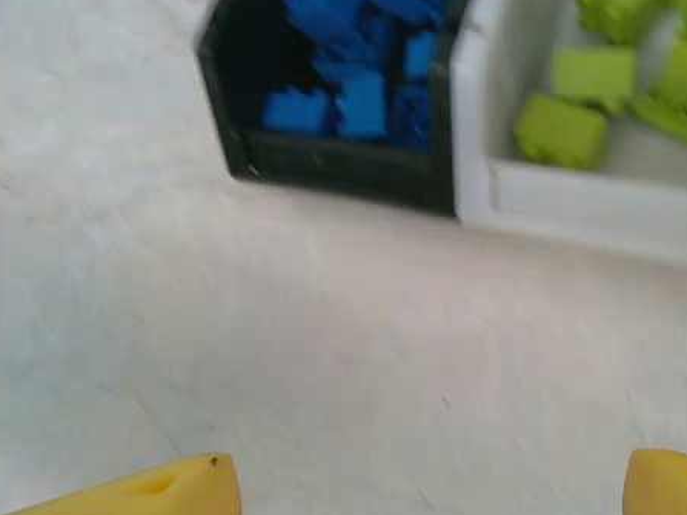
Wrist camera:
Prompt: Ignoring the half of the frame that the lime-green plastic brick @ (597, 77) is missing from, which half remains to look at, left or right?
(A) right (B) left
Response: (A)

Prompt: If I flick the lime-green plastic brick @ (597, 77) sideways toward whichever left-or-right border of the image is closest, does it go right or left?
(A) left (B) right
Response: (B)

